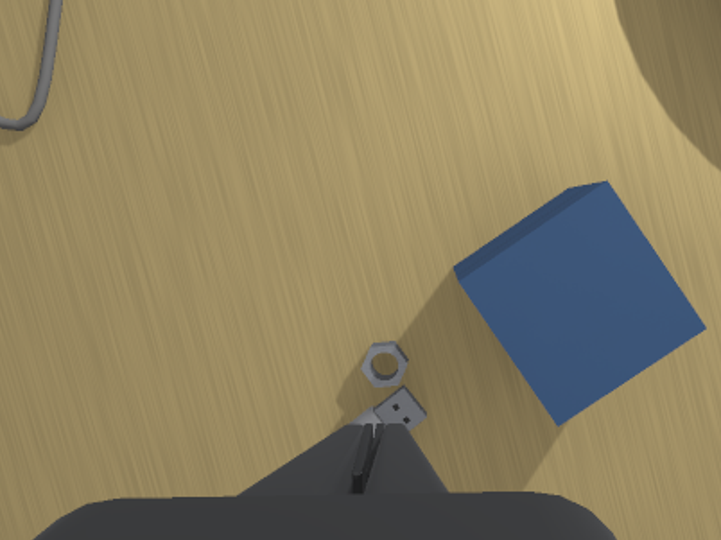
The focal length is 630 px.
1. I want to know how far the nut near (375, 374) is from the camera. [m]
About 0.201m
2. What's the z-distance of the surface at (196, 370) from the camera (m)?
About 0.212m
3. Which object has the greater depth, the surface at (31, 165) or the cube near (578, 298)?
The surface at (31, 165)
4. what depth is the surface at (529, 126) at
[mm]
About 192mm
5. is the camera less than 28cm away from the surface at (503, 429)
Yes
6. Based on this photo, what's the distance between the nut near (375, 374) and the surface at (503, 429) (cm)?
About 4.5cm
